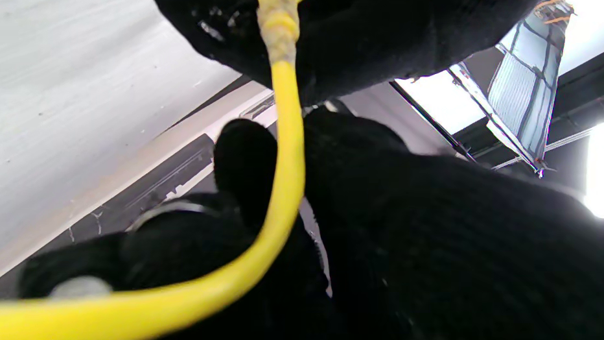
Q: Could you check which is nearer to the camera, the spot at pixel (538, 130) or the spot at pixel (151, 161)? Tell me briefly.
A: The spot at pixel (151, 161).
Q: Could you check which is nearer to the camera, the spot at pixel (45, 134) or the spot at pixel (87, 148)? Tell me briefly.
A: The spot at pixel (45, 134).
Q: Could you check which is nearer to the camera, the spot at pixel (38, 137) or the spot at pixel (595, 32)? Tell me briefly.
A: The spot at pixel (38, 137).
Q: Can you tell how far the spot at pixel (586, 81) is from the camera? Answer in m. Tell me briefly.
A: About 3.903 metres.
